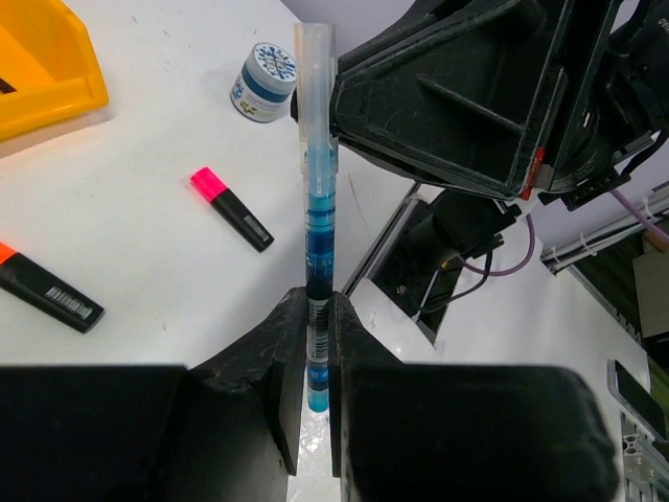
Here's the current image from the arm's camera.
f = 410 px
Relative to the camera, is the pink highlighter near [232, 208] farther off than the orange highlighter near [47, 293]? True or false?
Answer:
True.
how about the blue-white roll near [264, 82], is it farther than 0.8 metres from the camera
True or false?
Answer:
False.
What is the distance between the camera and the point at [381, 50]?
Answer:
0.128 metres.
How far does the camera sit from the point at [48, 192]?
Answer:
0.343 metres.
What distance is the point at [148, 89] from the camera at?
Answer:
0.451 metres.
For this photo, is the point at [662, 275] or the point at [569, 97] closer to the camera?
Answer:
The point at [569, 97].
